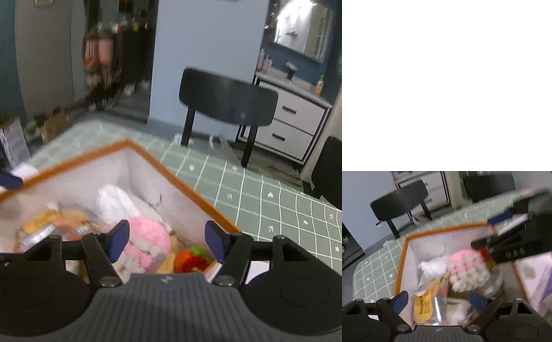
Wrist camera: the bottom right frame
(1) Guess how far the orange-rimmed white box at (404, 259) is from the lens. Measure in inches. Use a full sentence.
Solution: The distance from the camera to the orange-rimmed white box at (404, 259) comes out to 9.9 in.
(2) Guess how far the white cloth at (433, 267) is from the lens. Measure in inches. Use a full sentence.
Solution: The distance from the camera to the white cloth at (433, 267) comes out to 10.4 in.
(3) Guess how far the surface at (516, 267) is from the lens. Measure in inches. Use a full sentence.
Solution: The distance from the camera to the surface at (516, 267) comes out to 7.0 in.
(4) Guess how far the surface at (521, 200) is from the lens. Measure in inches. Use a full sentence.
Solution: The distance from the camera to the surface at (521, 200) comes out to 5.9 in.
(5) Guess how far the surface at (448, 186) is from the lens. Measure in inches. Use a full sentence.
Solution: The distance from the camera to the surface at (448, 186) comes out to 67.3 in.
